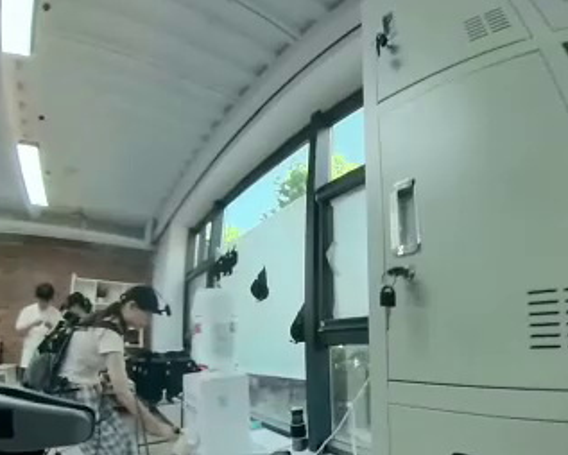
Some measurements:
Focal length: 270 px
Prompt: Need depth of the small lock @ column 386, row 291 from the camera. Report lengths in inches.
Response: 11.5

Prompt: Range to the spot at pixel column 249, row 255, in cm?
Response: 238.2

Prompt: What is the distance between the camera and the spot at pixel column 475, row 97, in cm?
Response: 31.0

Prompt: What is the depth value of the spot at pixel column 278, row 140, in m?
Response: 2.323

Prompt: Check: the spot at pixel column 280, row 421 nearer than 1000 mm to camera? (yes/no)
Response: No

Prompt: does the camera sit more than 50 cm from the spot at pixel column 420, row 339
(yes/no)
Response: No

